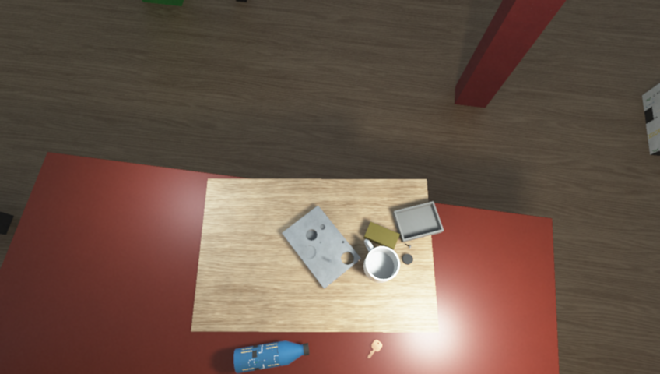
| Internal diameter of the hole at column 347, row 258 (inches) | 1.5 |
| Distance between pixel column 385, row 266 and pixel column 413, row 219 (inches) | 6.5 |
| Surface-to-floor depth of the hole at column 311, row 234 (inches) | 0.7 |
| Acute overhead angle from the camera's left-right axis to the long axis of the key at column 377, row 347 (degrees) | 51 |
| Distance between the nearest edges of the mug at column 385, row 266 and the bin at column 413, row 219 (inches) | 2.0 |
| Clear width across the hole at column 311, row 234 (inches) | 1.3 |
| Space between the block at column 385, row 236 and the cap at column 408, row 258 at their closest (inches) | 1.3 |
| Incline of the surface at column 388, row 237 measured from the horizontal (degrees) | 0 |
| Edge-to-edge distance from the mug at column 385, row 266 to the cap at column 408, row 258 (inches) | 0.9 |
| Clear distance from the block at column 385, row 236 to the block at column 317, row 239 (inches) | 1.8 |
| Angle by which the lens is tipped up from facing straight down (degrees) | 18 |
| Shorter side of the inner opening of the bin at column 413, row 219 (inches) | 3.2 |
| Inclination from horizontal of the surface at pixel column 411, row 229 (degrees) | 0 |
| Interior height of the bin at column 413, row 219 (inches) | 1.0 |
